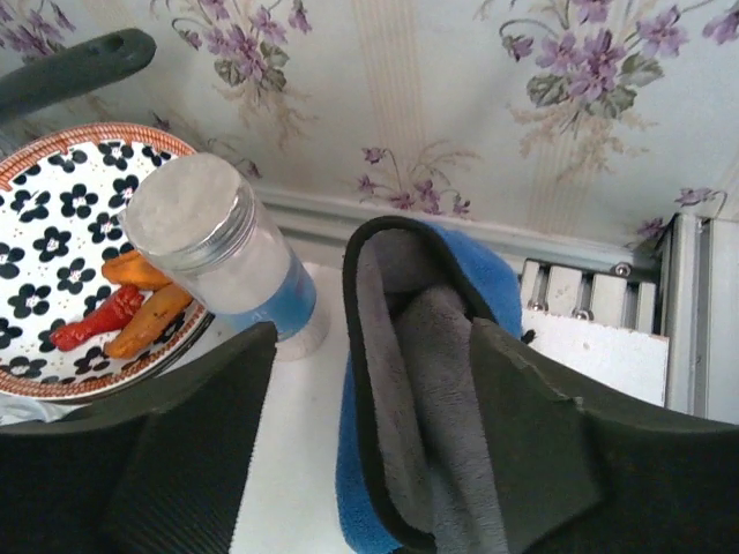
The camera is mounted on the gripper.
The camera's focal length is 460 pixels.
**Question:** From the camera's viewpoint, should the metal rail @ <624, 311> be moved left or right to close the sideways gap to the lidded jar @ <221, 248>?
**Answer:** Left

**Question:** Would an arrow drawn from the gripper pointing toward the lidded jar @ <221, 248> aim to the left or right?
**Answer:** Left

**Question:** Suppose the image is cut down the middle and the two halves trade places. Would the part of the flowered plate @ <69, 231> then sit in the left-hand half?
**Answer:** No

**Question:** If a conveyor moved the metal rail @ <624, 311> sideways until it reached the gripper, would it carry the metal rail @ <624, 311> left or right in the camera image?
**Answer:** Left

